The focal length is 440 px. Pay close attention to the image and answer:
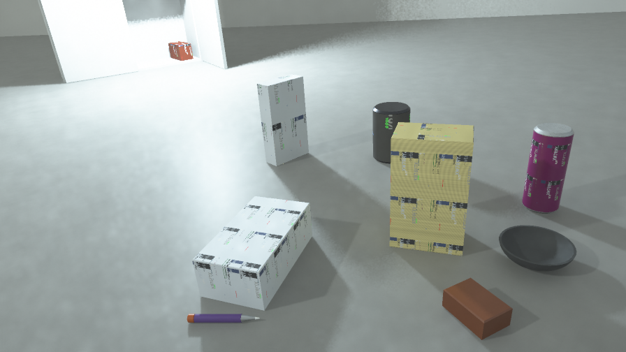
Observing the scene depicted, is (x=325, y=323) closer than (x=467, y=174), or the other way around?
(x=325, y=323)

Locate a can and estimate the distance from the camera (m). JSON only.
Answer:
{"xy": [386, 127], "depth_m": 0.854}

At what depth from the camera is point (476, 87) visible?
1.353 m

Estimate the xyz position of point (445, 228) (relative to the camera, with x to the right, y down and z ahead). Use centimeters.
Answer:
(17.9, 7.1, 59.0)

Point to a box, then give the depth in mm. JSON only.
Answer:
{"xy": [283, 119], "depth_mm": 889}

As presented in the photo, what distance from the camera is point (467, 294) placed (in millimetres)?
495

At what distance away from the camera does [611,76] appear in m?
1.367

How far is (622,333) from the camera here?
0.464 m

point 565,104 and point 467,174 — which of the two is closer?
point 467,174

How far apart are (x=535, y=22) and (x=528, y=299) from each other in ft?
7.941

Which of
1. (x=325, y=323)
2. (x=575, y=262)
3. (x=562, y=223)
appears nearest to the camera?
(x=325, y=323)

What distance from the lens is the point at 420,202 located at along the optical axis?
58.5 cm

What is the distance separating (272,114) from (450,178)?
0.421m

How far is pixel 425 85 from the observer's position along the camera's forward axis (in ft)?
4.639

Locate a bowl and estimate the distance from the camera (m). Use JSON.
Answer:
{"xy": [536, 248], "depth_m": 0.600}

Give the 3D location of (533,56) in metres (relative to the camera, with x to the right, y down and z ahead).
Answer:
(0.851, -0.460, 1.688)

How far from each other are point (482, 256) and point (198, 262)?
14.82 inches

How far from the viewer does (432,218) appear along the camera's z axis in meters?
0.590

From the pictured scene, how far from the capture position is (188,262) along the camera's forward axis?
24.80 inches

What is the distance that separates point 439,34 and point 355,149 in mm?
1618
